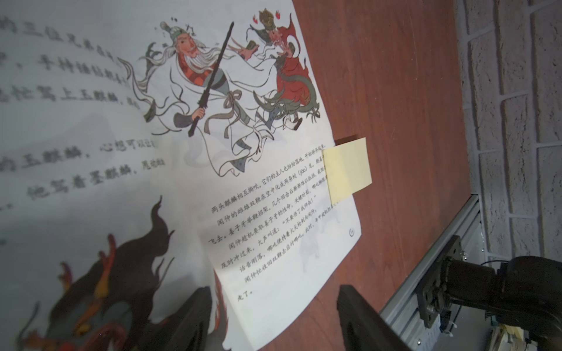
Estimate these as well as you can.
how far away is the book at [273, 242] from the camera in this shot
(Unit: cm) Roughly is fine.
Approx. 16 cm.

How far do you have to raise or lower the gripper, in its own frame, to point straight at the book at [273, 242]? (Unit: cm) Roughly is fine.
3 cm down.

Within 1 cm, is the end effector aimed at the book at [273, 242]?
No.

